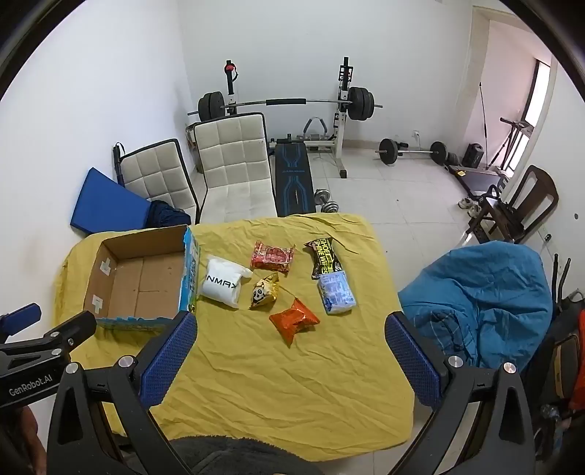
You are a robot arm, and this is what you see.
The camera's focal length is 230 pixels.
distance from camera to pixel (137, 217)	0.97 m
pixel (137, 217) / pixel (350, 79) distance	1.87 m
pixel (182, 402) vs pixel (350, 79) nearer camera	pixel (182, 402)
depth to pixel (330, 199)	1.80 m
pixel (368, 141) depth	2.25 m
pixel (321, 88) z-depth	1.73 m
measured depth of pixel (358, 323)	0.49 m
